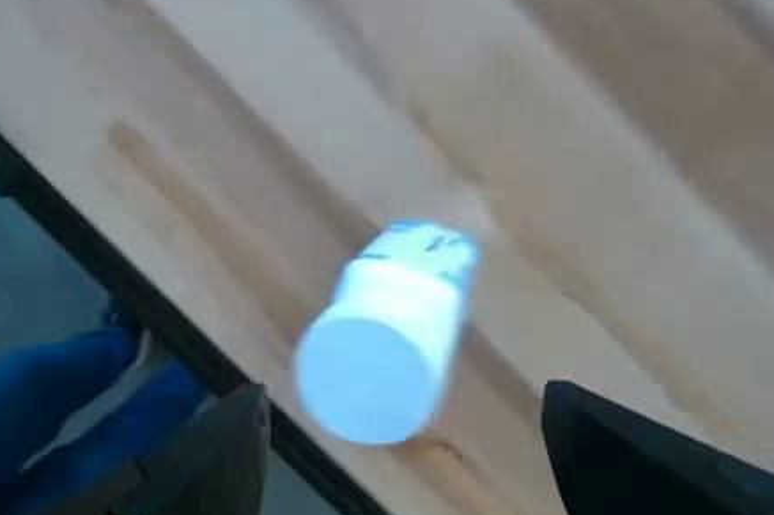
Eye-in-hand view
What's the forward offset of the blue label at x=424, y=248 from the fingertips along the tool axis?
A. 6 centimeters
B. 14 centimeters
C. 9 centimeters
C.
In this picture, the blue label at x=424, y=248 is left of the gripper or right?
A. right
B. left
A.
